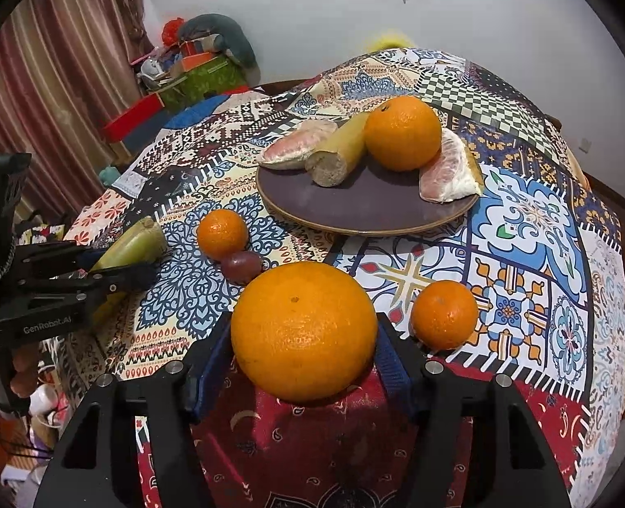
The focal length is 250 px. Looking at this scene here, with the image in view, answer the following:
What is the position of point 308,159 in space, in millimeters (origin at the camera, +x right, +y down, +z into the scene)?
(-3, -73, 188)

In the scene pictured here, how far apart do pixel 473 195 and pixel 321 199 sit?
11.3 cm

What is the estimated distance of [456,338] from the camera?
95 millimetres

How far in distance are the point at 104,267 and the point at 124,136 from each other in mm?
980

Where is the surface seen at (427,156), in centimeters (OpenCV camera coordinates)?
(8.9, -7.4, 17.0)

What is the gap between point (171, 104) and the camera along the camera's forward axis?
124.0 centimetres

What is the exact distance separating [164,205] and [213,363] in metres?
0.199

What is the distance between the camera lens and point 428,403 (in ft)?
0.201

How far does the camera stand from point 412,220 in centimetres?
14.6

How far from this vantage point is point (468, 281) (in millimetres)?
126

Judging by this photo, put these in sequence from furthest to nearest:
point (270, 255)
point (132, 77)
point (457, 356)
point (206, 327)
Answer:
1. point (132, 77)
2. point (270, 255)
3. point (206, 327)
4. point (457, 356)

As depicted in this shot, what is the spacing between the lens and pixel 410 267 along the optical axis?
141mm

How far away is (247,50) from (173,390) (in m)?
1.728

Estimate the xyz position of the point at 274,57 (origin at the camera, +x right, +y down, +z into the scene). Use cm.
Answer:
(-22.0, -122.5, 121.8)

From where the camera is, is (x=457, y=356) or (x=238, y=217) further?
(x=238, y=217)

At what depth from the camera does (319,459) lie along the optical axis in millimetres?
81

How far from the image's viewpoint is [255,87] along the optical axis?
2.828 feet

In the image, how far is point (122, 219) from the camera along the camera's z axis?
0.710 ft

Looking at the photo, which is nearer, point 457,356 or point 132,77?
point 457,356

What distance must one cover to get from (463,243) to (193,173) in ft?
0.844

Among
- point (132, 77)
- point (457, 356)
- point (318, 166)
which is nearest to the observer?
point (457, 356)

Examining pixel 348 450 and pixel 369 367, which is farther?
pixel 369 367

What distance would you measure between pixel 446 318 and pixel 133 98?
1.949 m
